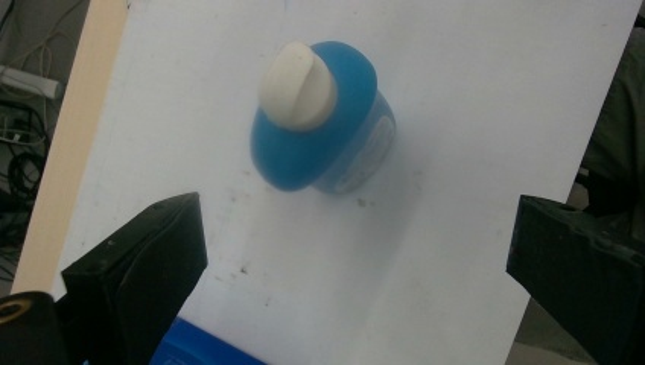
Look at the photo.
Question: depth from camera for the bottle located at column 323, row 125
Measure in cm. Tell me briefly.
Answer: The bottle located at column 323, row 125 lies at roughly 14.6 centimeters from the camera.

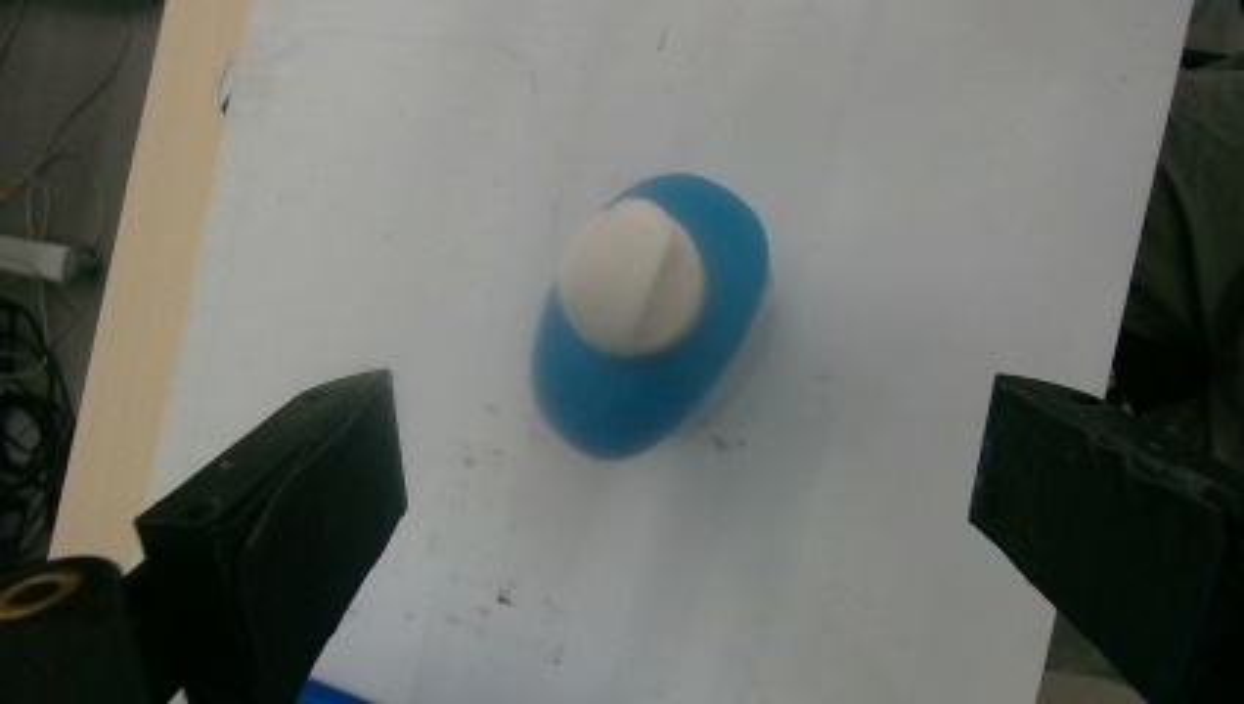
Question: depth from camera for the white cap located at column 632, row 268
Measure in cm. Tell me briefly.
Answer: The white cap located at column 632, row 268 lies at roughly 13.2 centimeters from the camera.

